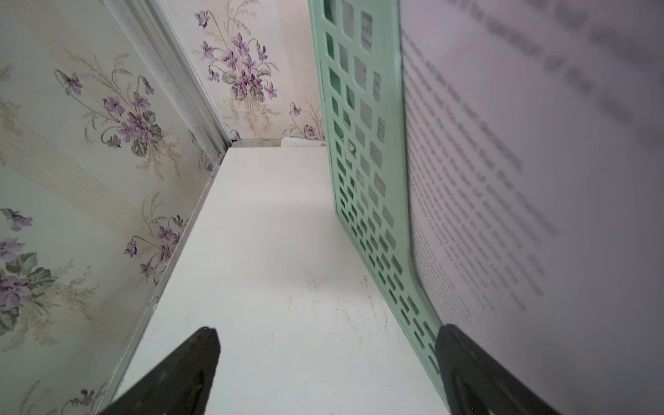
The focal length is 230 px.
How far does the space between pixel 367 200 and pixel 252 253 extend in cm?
19.5

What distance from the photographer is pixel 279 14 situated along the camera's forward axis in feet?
1.031

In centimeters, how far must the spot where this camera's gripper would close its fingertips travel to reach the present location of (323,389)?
17.3

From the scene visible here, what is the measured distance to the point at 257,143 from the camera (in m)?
0.466

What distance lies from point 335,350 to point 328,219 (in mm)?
151

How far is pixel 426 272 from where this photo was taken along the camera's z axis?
157 mm

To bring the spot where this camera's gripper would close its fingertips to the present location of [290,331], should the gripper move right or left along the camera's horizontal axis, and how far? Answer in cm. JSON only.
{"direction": "left", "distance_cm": 4.2}

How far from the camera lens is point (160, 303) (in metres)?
0.304

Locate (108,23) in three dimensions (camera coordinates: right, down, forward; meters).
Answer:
(-0.279, -0.215, 0.294)

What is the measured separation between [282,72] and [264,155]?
136mm

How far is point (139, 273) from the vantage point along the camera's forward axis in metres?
0.341

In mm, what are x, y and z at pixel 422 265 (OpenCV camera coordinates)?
(64, 38, 157)

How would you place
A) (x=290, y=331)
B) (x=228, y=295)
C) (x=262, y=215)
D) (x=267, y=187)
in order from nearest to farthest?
(x=290, y=331), (x=228, y=295), (x=262, y=215), (x=267, y=187)

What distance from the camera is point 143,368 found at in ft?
0.864

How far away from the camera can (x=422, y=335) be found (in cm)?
20.0

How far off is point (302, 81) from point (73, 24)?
273mm

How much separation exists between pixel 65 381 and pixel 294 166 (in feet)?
1.198

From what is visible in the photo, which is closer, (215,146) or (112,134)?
(112,134)

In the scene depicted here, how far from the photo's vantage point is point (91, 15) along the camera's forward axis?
0.906 feet

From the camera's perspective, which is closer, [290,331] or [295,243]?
[290,331]

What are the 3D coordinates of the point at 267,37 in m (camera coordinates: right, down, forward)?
(-0.088, -0.228, 0.338)

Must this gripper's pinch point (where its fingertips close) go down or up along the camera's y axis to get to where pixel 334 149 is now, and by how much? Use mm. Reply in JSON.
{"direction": "up", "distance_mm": 101}

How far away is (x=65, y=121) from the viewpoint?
0.847 feet

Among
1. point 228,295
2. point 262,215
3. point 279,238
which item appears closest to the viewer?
point 228,295

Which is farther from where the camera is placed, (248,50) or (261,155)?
(261,155)

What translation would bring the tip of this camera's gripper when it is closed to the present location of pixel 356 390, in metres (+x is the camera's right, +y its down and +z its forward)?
(0.026, 0.114, 0.124)

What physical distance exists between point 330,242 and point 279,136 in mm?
254
